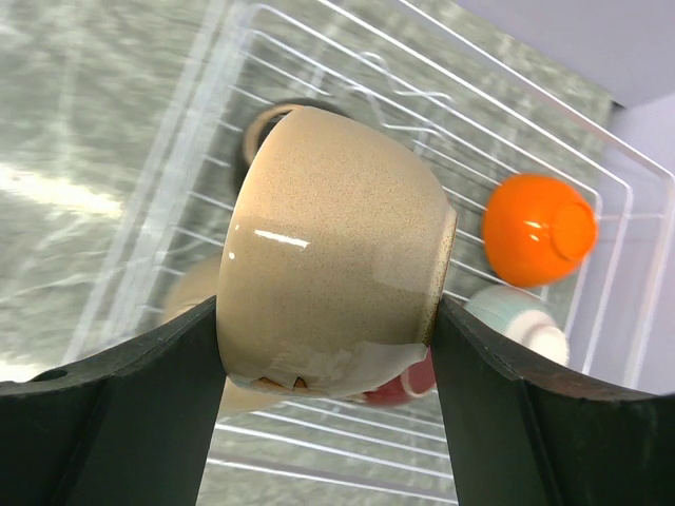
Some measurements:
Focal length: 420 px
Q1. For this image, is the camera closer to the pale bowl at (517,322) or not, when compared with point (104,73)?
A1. No.

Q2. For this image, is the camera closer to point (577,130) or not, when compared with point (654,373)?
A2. No.

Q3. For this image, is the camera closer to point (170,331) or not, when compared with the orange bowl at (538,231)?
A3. Yes.

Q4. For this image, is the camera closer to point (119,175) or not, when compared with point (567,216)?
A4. Yes.

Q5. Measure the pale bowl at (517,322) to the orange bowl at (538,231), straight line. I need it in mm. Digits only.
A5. 83

